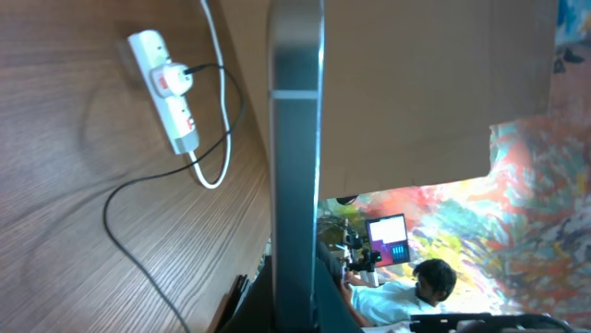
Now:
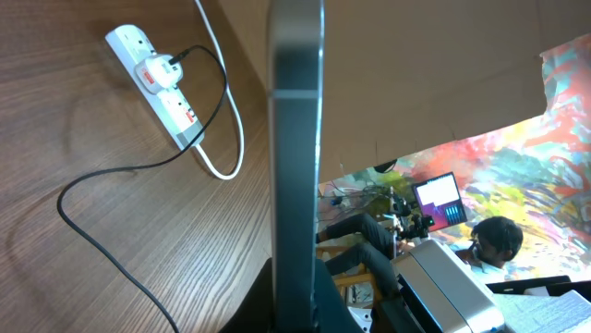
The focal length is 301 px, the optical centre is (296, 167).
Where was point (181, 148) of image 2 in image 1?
[176, 152]
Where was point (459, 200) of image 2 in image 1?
[405, 241]
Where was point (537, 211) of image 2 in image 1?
[470, 260]
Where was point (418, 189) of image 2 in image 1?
[371, 225]
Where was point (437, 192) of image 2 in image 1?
[387, 231]
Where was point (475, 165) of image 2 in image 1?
[423, 210]
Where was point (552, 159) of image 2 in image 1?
[487, 216]
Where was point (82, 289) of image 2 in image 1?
[72, 273]
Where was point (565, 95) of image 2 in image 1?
[503, 162]
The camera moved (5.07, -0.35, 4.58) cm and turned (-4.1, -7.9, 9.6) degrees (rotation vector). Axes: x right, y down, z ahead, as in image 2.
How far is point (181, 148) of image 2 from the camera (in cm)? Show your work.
Match in image 1: (176, 152)
Lens distortion: small
Corrected for the turn = (176, 152) rotated by (4.1, 7.9, -9.6) degrees = (219, 148)
Parallax in x = 219 − 181 = 38 px
Pixels from centre = 219 − 296 = -77 px
Depth = (focal length × move right − pixels from centre × move ahead) / parallax = (301 × 5.07 − (-77) × 4.58) / 38 = (1526.07 − (-352.66)) / 38 = 1878.73 / 38 = 49.4 cm
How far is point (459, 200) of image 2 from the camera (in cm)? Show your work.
Match in image 1: (405, 241)
Lens distortion: small
Corrected for the turn = (405, 241) rotated by (4.1, 7.9, -9.6) degrees = (463, 199)
Parallax in x = 463 − 459 = 4 px, too small to triangulate
Depth by eye ≈ 233.3 cm
